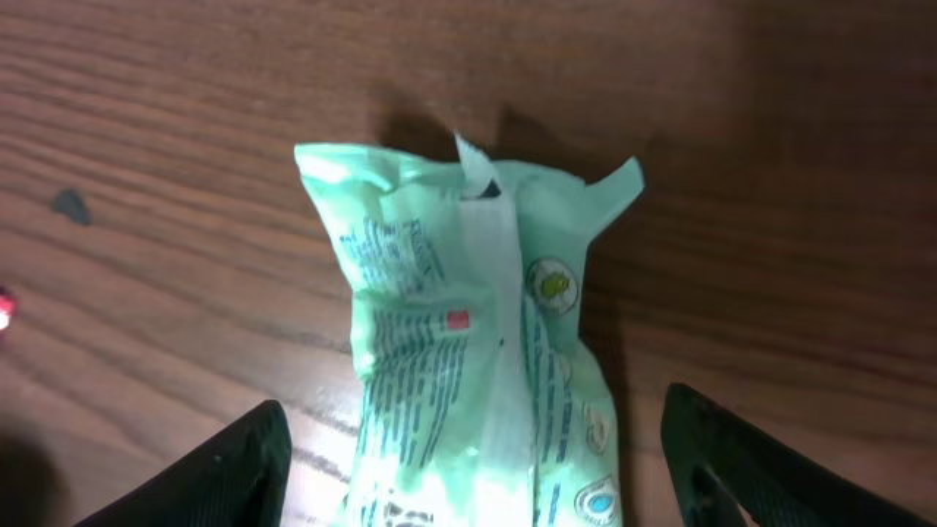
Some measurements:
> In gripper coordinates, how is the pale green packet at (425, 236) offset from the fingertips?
left 0.9 cm; up 3.0 cm; forward 3.2 cm
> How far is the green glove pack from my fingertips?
approximately 4.4 cm
